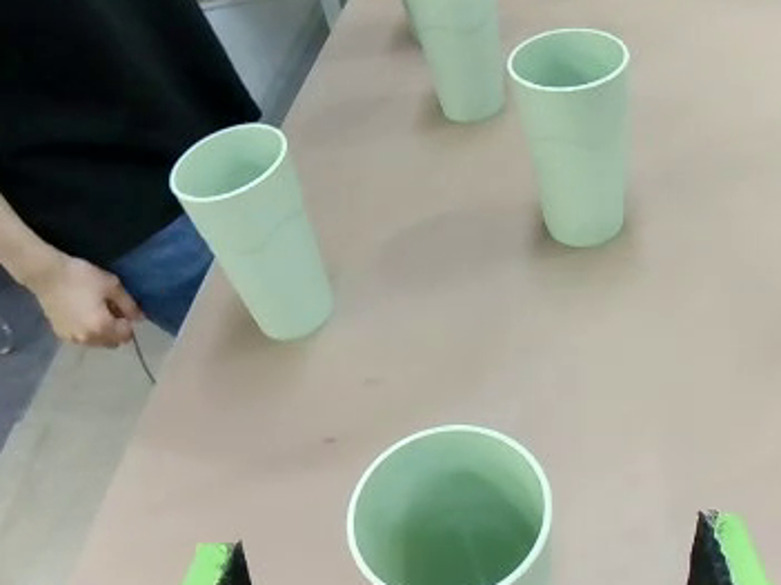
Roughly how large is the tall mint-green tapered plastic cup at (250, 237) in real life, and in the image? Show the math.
Actual span ≈ 17.4 cm
Endpoints: (219, 133), (281, 339)
Apparent span = √((281 − 219)² + (339 − 133)²) = 215 px
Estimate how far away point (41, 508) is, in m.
1.780
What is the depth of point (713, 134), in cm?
72.2
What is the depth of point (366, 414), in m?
0.586
